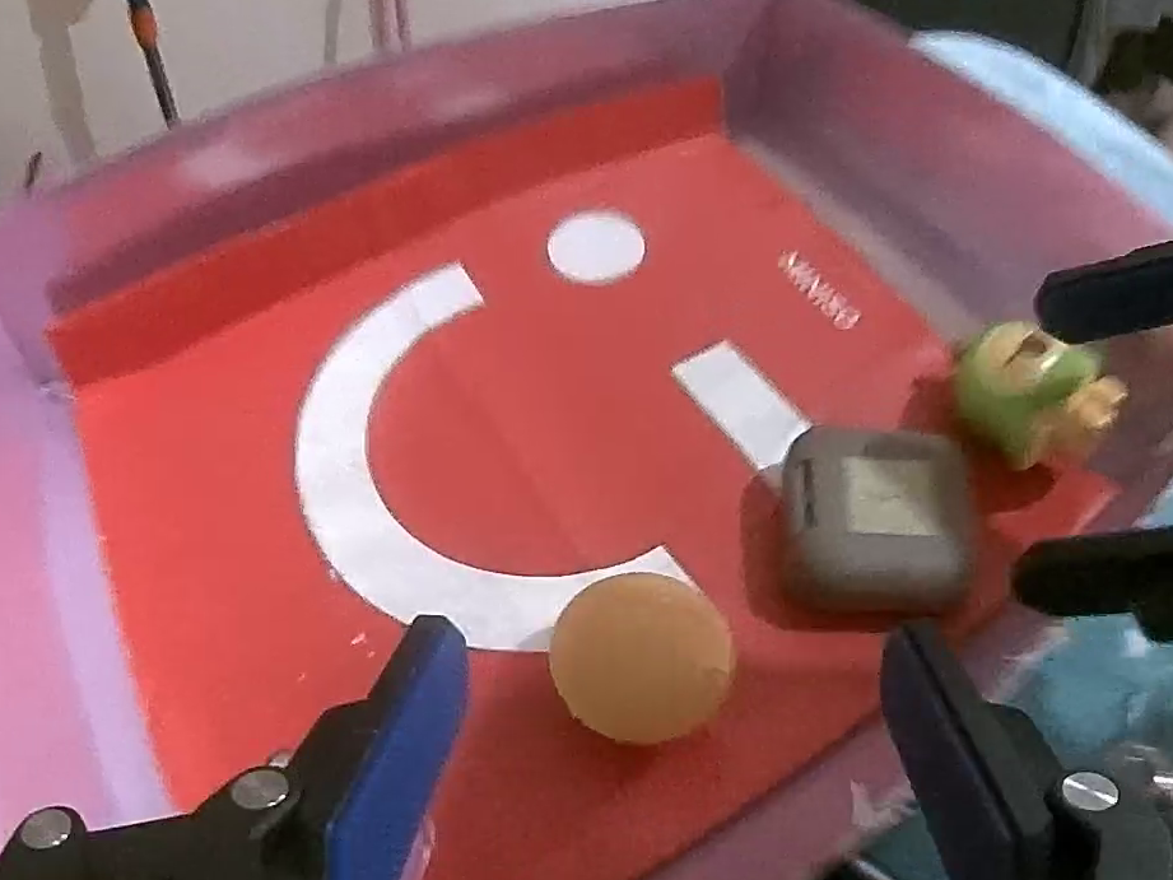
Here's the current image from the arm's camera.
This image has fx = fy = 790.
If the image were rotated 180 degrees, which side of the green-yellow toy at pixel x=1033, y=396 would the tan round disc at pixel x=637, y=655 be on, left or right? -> Right
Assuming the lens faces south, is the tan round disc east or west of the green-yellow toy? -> East
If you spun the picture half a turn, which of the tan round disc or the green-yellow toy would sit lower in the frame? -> The green-yellow toy
